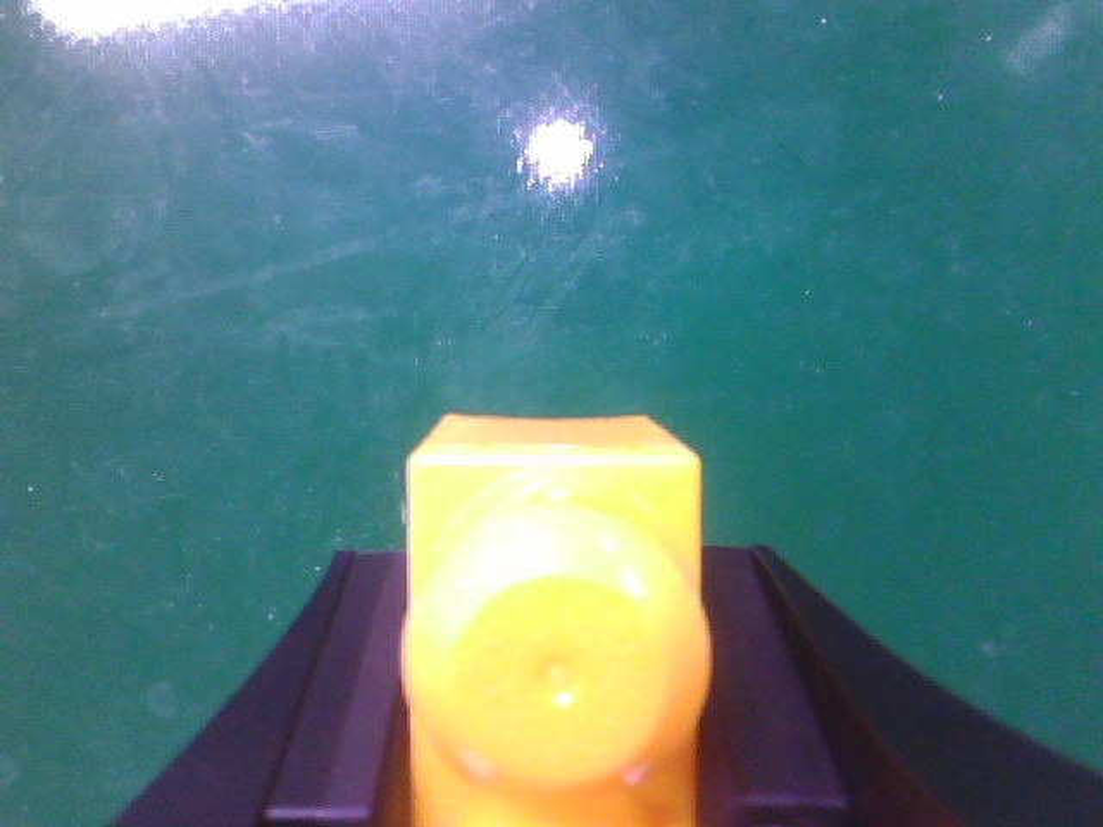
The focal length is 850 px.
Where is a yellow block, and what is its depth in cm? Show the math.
Position in the image: (557, 641)
Endpoints: (407, 621), (705, 621)
Size in the image = 705 - 407 = 298 px
Physical size ≈ 2.8 cm
Distance from the camera = focal length × physical size / size in the image = 850 × 2.8 / 298 = 8.0 cm
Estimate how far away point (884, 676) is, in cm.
8.4
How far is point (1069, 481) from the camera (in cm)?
23.5
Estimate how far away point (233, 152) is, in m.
0.234
